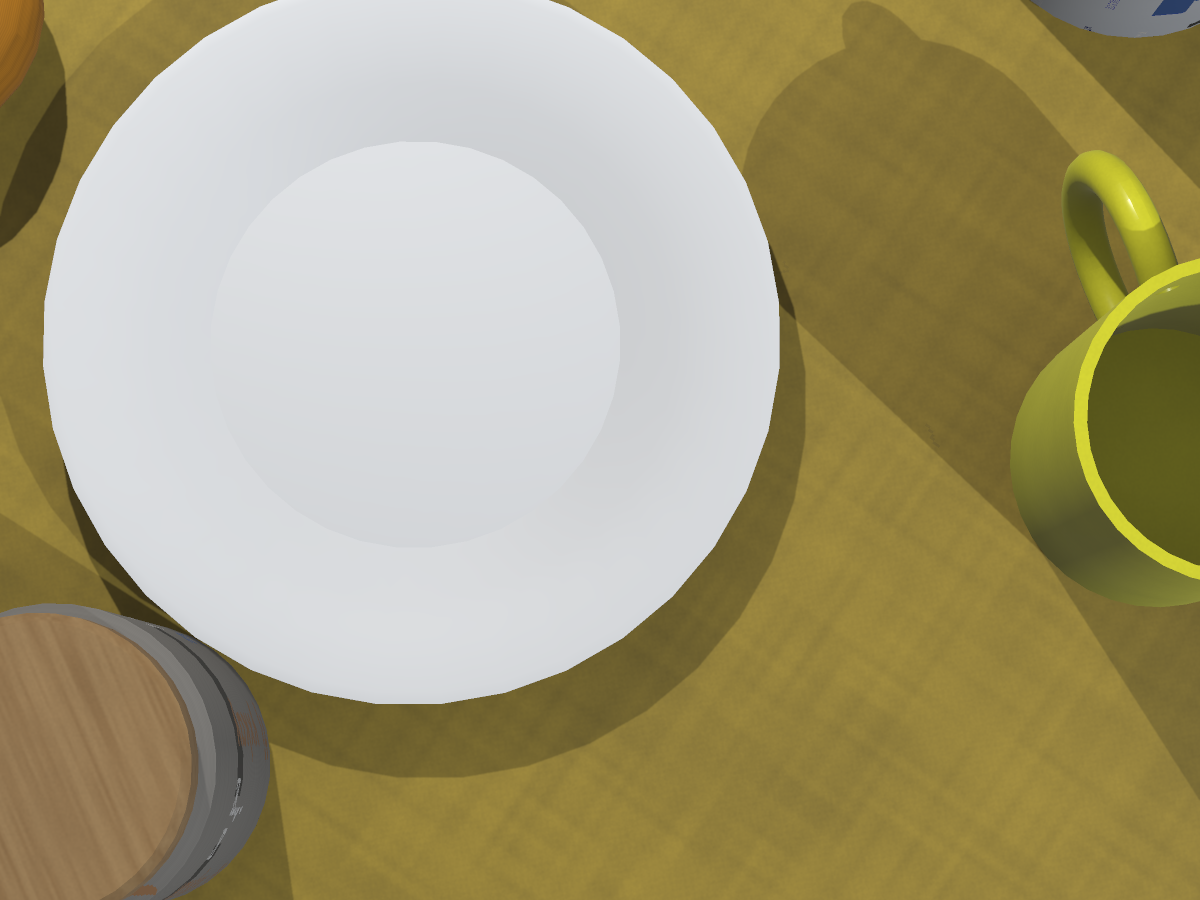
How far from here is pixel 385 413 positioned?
0.754 metres

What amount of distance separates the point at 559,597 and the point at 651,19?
15.4 cm

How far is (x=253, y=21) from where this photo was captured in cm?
74.8

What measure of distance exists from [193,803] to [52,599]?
0.460ft

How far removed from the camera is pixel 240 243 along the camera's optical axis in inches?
29.85

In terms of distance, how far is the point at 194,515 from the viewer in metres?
0.743

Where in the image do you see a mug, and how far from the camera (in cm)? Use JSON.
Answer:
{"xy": [1122, 407], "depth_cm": 75.4}

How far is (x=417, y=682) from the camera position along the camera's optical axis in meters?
0.733

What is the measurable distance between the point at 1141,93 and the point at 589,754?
0.223 meters

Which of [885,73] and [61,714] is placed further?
[885,73]

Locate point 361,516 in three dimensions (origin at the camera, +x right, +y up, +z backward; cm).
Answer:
(-6.1, -1.7, -75.1)

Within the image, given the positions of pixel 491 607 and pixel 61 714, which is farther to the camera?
pixel 491 607

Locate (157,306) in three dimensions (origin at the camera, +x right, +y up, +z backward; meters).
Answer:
(-0.113, 0.036, -0.751)

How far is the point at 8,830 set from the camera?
2.021ft

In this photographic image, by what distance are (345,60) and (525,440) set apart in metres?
0.107

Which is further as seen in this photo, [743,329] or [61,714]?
[743,329]

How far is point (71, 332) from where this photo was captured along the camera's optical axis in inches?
29.21

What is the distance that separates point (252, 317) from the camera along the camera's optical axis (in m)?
0.756
